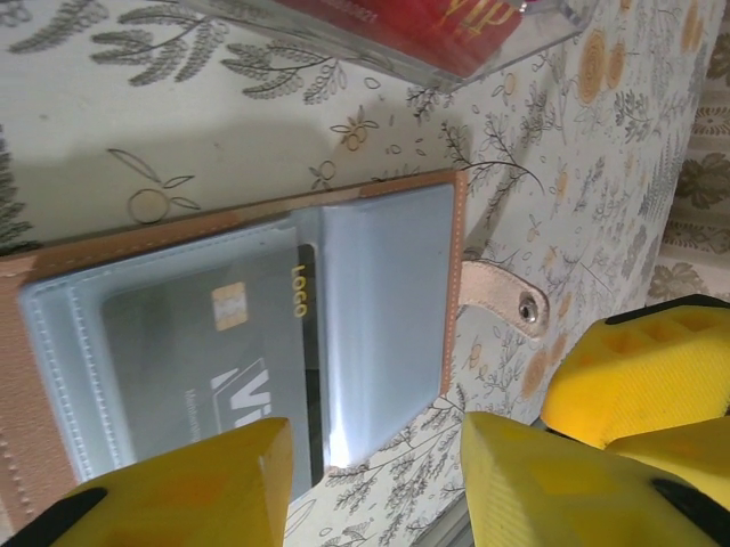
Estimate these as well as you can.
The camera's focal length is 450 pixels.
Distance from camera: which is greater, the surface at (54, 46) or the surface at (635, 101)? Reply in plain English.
Of the surface at (54, 46) and the surface at (635, 101), the one farther from the camera is the surface at (635, 101).

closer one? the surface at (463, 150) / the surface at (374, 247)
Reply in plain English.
In this photo, of the surface at (463, 150) and the surface at (374, 247), the one closer to the camera is the surface at (374, 247).

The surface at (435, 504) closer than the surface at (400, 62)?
Nope.

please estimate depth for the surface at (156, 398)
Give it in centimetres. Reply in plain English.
The camera's distance to the surface at (156, 398) comes out to 9.9 centimetres.

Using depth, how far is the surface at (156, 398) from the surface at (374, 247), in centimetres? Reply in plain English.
Taking depth into account, the surface at (156, 398) and the surface at (374, 247) are 7.3 centimetres apart.

